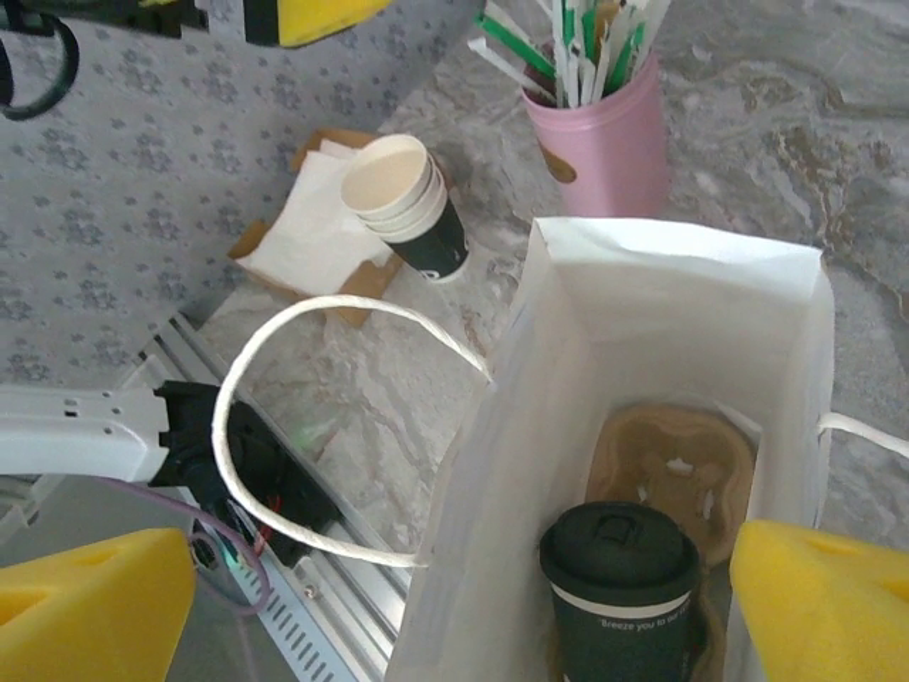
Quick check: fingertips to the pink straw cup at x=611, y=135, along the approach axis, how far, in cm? About 39.6 cm.
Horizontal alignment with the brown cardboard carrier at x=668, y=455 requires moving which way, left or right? The brown cardboard carrier at x=668, y=455? right.
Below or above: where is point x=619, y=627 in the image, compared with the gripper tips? In the image, point x=619, y=627 is below the gripper tips.
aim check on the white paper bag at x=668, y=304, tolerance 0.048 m nope
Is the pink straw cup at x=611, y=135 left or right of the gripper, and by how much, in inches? 4.9 in right.
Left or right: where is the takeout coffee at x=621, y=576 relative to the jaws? It's right for the takeout coffee at x=621, y=576.
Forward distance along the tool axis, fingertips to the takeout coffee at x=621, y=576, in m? Roughly 0.139 m.
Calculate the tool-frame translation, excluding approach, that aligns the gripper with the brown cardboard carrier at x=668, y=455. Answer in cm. Shift 15.9 cm right and 18.2 cm down.
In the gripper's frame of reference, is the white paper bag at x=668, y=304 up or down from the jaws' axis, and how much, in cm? Shift 2.5 cm down.
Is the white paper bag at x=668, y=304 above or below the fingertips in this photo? The white paper bag at x=668, y=304 appears above the fingertips in the photo.
